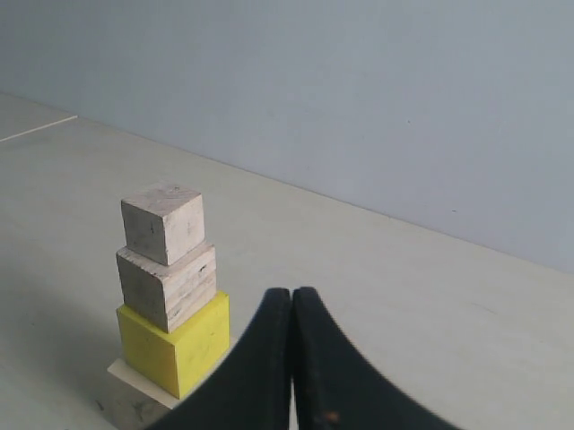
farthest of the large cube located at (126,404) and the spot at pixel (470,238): spot at pixel (470,238)
